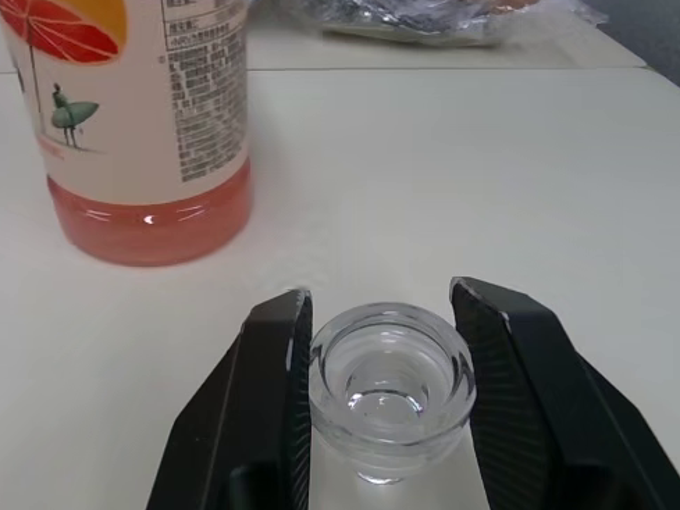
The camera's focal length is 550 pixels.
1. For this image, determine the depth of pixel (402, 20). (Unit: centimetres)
29
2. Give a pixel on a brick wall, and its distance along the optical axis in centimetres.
Brick wall not found.
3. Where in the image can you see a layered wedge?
No layered wedge in this image.
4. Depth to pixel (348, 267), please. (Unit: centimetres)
17
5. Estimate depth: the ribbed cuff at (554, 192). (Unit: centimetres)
No ribbed cuff visible.
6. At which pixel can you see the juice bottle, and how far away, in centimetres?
(142, 89), 13 cm
